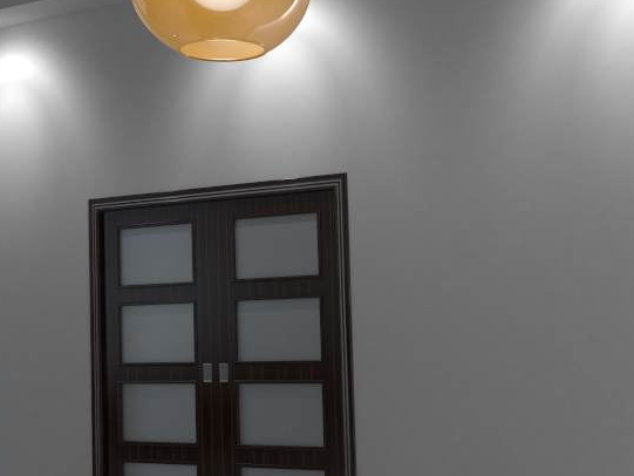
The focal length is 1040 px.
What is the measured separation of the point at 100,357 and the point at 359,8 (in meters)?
2.53

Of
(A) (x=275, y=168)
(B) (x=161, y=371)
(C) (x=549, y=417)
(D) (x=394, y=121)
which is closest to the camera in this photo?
(C) (x=549, y=417)

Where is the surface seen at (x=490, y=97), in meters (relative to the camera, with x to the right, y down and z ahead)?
(0.84, -0.68, 5.01)

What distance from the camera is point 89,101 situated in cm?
635

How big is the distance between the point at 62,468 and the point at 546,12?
12.6ft

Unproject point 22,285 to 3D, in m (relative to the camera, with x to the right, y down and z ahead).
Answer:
(-1.80, 0.29, 6.56)

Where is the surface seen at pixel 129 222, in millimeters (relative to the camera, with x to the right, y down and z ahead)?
(-1086, -93, 6174)

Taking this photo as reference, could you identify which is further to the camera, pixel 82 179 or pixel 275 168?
pixel 82 179

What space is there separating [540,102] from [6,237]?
354cm

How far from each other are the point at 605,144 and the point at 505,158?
1.62 ft

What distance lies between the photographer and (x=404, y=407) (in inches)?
204

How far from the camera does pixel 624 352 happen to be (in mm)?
4615

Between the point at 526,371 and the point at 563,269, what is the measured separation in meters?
0.51

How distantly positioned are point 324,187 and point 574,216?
1.37 m

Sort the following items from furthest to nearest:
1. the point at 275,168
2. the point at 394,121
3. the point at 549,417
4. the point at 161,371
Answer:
1. the point at 161,371
2. the point at 275,168
3. the point at 394,121
4. the point at 549,417

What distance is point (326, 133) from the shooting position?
5484mm

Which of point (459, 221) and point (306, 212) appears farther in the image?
point (306, 212)

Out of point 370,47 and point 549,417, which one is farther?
point 370,47

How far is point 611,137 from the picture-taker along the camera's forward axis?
15.4ft

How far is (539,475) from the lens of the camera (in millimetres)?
4795

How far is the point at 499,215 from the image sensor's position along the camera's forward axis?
4.96m

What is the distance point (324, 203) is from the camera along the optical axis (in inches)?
216

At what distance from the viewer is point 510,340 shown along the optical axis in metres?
4.90
